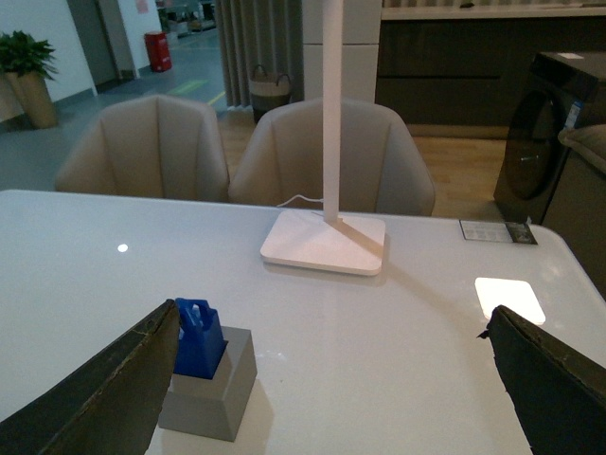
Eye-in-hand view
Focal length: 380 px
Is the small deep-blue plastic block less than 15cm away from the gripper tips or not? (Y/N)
N

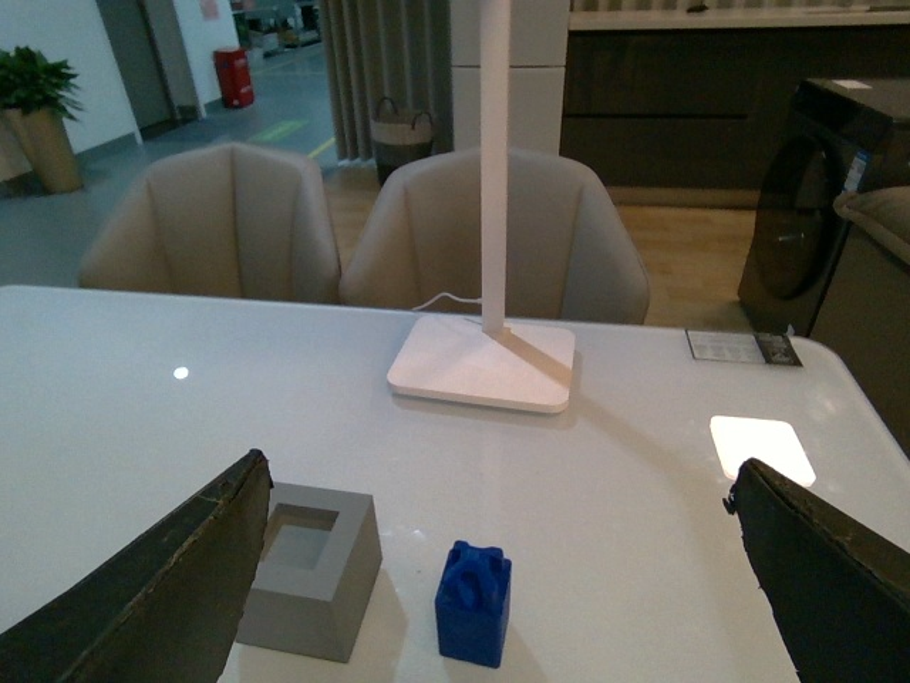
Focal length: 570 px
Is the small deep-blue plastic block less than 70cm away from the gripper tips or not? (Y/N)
Y

